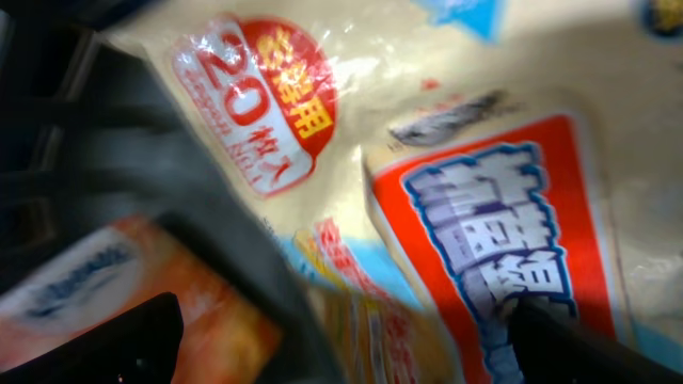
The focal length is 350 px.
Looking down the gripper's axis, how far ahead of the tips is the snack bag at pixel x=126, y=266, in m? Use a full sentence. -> The gripper's remaining advance to be level with the snack bag at pixel x=126, y=266 is 0.019 meters.
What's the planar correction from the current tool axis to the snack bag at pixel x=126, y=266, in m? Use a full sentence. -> Pointing the fingers straight at the snack bag at pixel x=126, y=266 calls for a shift of 0.070 meters left and 0.002 meters up.
